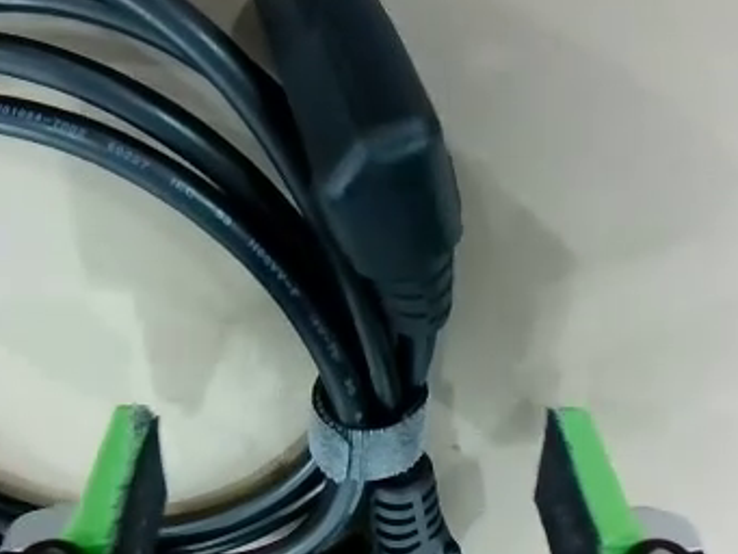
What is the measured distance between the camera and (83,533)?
4.07 inches

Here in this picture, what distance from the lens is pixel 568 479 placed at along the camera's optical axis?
0.12 m

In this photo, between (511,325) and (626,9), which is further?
(511,325)

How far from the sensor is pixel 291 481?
0.16 metres

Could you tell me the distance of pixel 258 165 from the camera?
12.5 cm

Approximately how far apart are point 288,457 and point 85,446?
0.154ft

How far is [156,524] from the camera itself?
124 millimetres

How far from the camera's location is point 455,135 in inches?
4.87

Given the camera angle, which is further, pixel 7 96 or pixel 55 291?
pixel 55 291

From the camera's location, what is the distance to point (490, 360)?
147mm

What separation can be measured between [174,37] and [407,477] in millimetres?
89

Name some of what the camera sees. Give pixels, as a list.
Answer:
- grey tie (366,440)

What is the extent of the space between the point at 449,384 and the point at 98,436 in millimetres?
78

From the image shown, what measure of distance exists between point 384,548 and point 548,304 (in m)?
0.06

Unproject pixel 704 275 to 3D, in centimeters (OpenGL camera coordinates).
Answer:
(6.2, 0.0, -13.6)

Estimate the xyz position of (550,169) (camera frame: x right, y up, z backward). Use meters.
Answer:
(0.030, 0.017, -0.126)

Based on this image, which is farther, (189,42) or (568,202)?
(568,202)

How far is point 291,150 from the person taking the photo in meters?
0.11
